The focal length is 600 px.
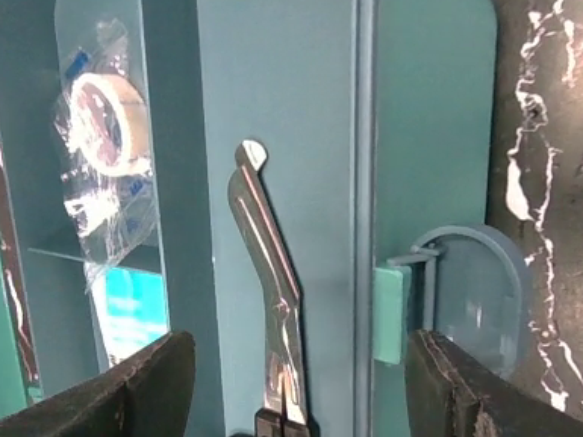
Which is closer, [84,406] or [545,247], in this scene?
[84,406]

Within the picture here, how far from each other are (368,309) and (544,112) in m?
0.132

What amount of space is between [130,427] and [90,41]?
0.200 metres

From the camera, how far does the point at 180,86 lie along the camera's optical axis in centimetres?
22.1

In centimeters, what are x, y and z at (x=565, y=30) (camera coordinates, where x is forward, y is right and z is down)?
(23.2, 10.7, -7.3)

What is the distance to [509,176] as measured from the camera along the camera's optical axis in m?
0.254

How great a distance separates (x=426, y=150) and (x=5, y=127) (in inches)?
6.93

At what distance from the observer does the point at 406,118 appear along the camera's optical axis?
174 millimetres

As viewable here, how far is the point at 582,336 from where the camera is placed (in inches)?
9.73

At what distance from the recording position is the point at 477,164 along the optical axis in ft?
0.769

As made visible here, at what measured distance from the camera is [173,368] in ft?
0.408

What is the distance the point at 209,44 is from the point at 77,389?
152 mm

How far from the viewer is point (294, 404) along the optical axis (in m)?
0.221

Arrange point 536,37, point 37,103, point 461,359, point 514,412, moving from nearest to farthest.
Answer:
point 514,412
point 461,359
point 536,37
point 37,103

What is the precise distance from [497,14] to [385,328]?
15.2 centimetres

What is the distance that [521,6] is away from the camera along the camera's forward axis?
24.0 centimetres

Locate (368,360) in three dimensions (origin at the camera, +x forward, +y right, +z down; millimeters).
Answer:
(167, 22, 41)

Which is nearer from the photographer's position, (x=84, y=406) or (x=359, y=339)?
(x=84, y=406)

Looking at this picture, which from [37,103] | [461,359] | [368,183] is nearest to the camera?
[461,359]

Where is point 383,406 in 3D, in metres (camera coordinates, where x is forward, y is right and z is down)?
(0.175, 0.028, 0.057)

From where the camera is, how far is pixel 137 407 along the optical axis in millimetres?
99

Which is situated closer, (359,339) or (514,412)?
(514,412)

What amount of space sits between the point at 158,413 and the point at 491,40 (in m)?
0.195
